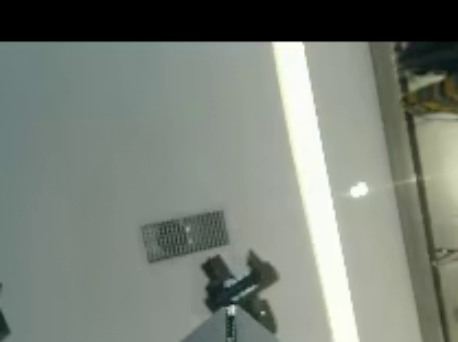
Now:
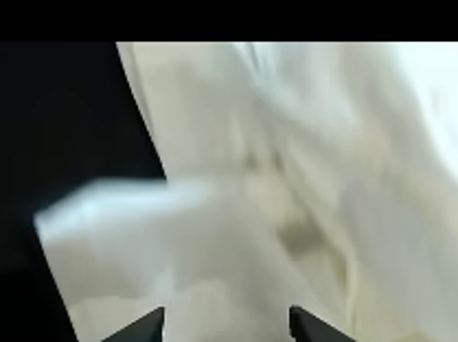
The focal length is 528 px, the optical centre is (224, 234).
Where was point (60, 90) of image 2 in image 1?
out of view
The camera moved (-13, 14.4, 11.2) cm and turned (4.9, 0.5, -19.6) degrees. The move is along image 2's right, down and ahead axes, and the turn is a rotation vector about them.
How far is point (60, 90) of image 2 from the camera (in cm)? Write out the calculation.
Same point in image 1: out of view, so can't triangulate
Depth by eye ≈ 20.9 cm
